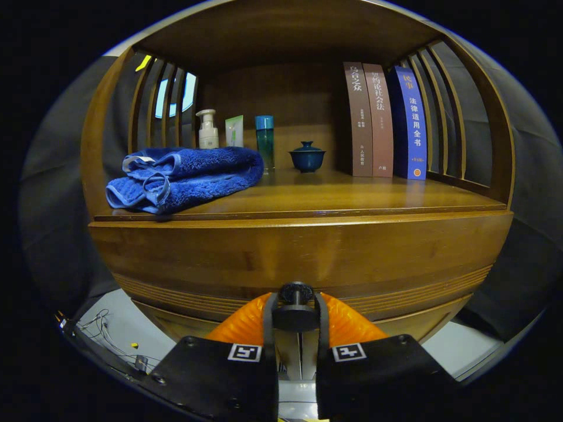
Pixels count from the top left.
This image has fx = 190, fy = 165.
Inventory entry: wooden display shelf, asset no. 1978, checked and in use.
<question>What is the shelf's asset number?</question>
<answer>The shelf's asset number is 1978.</answer>
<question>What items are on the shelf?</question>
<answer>Towel, bottles, tube, lidded bowl, books</answer>
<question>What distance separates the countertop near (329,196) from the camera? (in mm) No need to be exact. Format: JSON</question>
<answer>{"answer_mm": 168}</answer>
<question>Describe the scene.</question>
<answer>A wooden shelf holds a folded blue towel, a few bottles and a tube, a lidded bowl and three upright books. A gripper with orange and black parts reaches in from the bottom, and dark cloth hangs on both sides.</answer>
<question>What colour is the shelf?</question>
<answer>Brown</answer>
